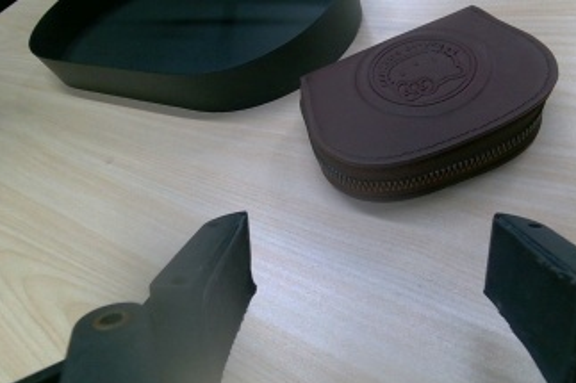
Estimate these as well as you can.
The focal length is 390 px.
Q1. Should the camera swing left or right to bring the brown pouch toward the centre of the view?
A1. Right

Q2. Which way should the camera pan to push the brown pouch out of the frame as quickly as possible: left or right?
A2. Left

